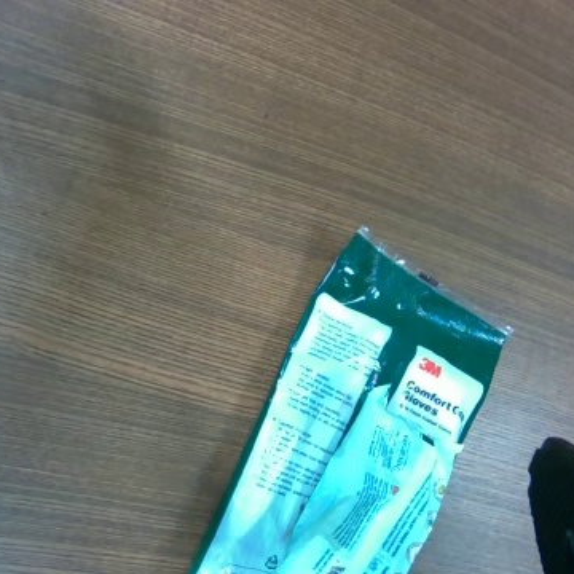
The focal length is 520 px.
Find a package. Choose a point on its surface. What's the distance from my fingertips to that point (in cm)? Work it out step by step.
Where the fingertips would meet: pixel (255, 471), depth ≈ 9.5 cm
Package: pixel (393, 351), depth ≈ 31.3 cm
Ahead = object depth - fingertip depth = 31.3 - 9.5 = 21.8 cm
Right of the fingertips ≈ 8.1 cm
Down from the fingertips ≈ 0.4 cm
Total distance = sqrt(ahead^2 + right^2 + down^2) = sqrt(21.8^2 + 8.1^2 + 0.4^2) = 23.3 cm
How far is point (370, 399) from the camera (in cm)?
30.8
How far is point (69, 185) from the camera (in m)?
0.28
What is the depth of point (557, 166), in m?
0.38
